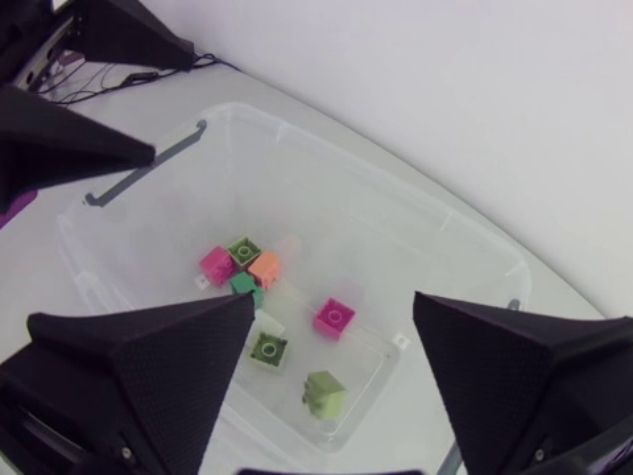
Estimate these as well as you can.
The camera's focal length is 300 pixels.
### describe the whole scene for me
A translucent plastic bin with gray handles sits on a white surface next to a white wall, with small pink, green and orange blocks scattered in it. Dark gripper parts come in from the left and the bottom of the frame. Some black cables are lying on the surface at the upper left.

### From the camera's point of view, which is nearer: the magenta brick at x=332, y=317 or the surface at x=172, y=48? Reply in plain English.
The nearer one is the surface at x=172, y=48.

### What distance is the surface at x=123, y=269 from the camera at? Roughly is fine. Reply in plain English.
That's 32 cm.

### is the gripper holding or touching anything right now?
No, the gripper doesn't appear to be holding anything.

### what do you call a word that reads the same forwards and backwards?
a palindrome

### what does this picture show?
A clear plastic bin with a few small colored blocks inside, seen from above with dark gripper fingers around the edges.

